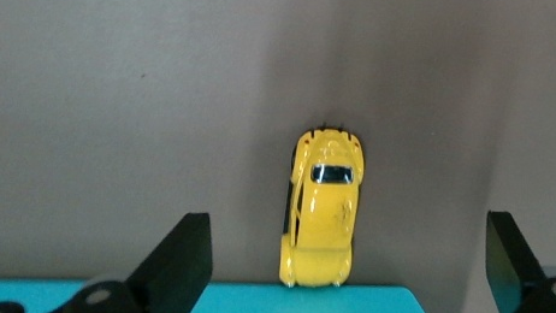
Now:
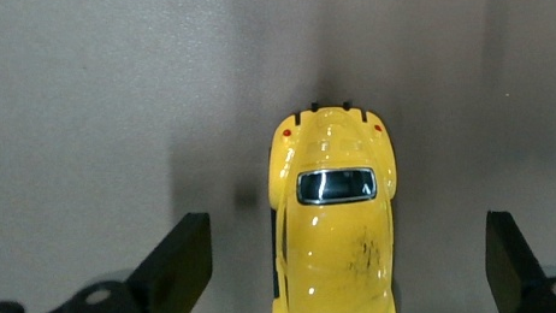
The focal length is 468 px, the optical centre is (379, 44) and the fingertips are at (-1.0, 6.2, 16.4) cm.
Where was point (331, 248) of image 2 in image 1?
[323, 208]
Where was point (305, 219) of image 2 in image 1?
[311, 190]
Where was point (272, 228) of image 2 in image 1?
[289, 194]
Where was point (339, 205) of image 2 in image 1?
[330, 185]
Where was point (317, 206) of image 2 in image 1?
[318, 184]
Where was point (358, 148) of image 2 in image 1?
[344, 155]
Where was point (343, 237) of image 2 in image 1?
[330, 203]
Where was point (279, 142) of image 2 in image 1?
[301, 146]
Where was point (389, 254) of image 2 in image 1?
[355, 211]
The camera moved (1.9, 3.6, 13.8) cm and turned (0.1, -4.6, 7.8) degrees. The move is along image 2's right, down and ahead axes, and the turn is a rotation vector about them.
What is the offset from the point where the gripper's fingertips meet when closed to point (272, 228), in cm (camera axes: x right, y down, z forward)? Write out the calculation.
Same point in image 1: (289, 194)
Lens distortion: small
With the camera's turn undone = (289, 194) rotated by (-0.1, 4.6, -7.8) degrees = (348, 202)
Shift in x = 348 - 272 = 76 px
Pixels from centre = 348 - 379 = -31 px
Depth = (focal length * move right - pixels from centre * move ahead) / shift = (468 * 1.9 - (-31) * 13.8) / 76 = (889.2 - (-427.8)) / 76 = 1317 / 76 = 17.3 cm
Right of the camera = (x - centre x) * depth / focal length = (272 - 379) * 17.3 / 468 = -4.0 cm
Down from the camera = (y - centre y) * depth / focal length = (228 - 44) * 17.3 / 468 = 6.8 cm
From the fingertips = (right, down, depth) - fingertips = (-4.0, 6.8, 17.3) - (-1.0, 6.2, 16.4) = (-3.0, 0.6, 0.9) cm
Is that point where the fingertips would close? maybe
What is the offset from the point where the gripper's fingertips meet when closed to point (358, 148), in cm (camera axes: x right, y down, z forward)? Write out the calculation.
Same point in image 1: (344, 155)
Lens distortion: small
With the camera's turn undone = (344, 155) rotated by (-0.1, 4.6, -7.8) degrees = (397, 157)
Shift in x = 397 - 358 = 39 px
Pixels from centre = 397 - 379 = 18 px
Depth = (focal length * move right - pixels from centre * move ahead) / shift = (468 * 1.9 - 18 * 13.8) / 39 = (889.2 - 248.4) / 39 = 640.8 / 39 = 16.4 cm
Right of the camera = (x - centre x) * depth / focal length = (358 - 379) * 16.4 / 468 = -0.7 cm
Down from the camera = (y - centre y) * depth / focal length = (148 - 44) * 16.4 / 468 = 3.6 cm
From the fingertips = (right, down, depth) - fingertips = (-0.7, 3.6, 16.4) - (-1.0, 6.2, 16.4) = (0.3, -2.6, 0.0) cm
Is that point where the fingertips would close? no
